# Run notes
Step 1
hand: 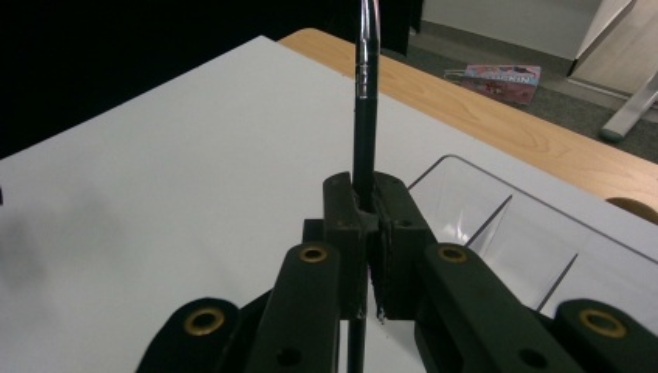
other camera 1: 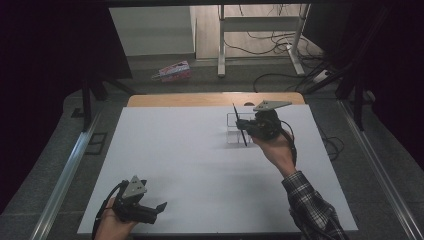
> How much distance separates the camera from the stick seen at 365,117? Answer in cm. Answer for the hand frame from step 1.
approximately 9.6 cm
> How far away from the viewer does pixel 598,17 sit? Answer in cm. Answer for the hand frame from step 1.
approximately 138.5 cm
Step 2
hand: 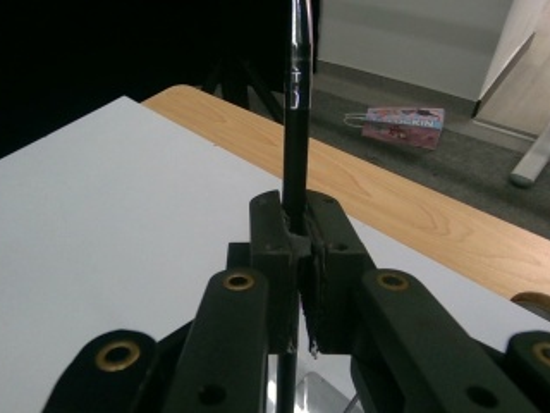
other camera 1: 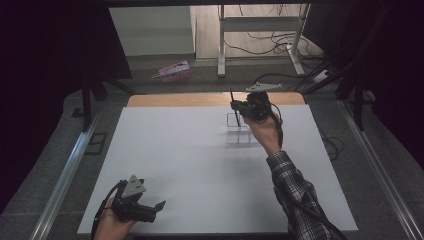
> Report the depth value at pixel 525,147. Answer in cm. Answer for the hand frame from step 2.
approximately 147.2 cm
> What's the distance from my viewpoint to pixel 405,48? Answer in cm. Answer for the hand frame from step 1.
approximately 156.0 cm
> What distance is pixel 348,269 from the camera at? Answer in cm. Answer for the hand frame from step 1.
approximately 8.0 cm
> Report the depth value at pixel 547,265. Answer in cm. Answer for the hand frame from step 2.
approximately 32.9 cm
